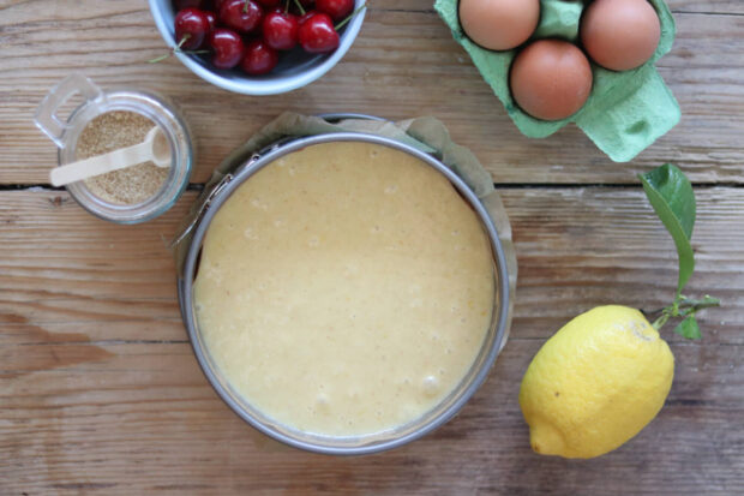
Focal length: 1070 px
Measured from the camera, the wooden measuring spoon is 22.2 inches away.
Edge to edge, the glass jar spans 2.8 inches.
Tip to tip, the wooden measuring spoon measures about 2.6 inches.
The width of the brown egg at (551, 79) is 1.7 inches.
From the lens, the lemon leaf at (673, 211) is about 24.2 inches away.
From the viewpoint of this photo, the brown egg at (551, 79) is 22.3 inches away.
The span of the pale yellow cake batter from edge to edge is 6.6 inches.
A straight line from the wooden measuring spoon at (117, 160) to the glass jar at (106, 106) would be 1.5 inches long.
